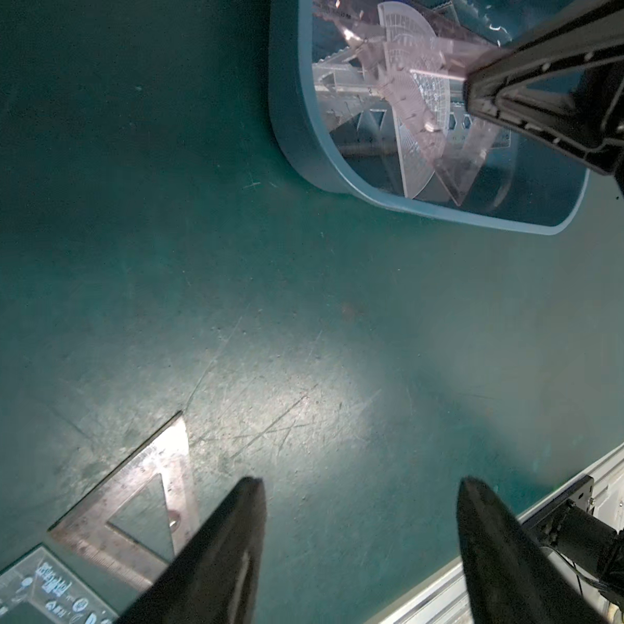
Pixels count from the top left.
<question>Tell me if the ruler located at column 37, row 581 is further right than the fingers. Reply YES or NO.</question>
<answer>NO</answer>
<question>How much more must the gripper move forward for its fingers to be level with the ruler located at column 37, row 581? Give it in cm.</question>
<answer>2.6 cm</answer>
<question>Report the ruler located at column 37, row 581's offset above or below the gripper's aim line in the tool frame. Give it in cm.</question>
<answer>down 9.0 cm</answer>
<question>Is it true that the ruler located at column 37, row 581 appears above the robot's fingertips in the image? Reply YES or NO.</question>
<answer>NO</answer>
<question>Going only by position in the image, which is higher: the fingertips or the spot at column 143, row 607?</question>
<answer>the fingertips</answer>
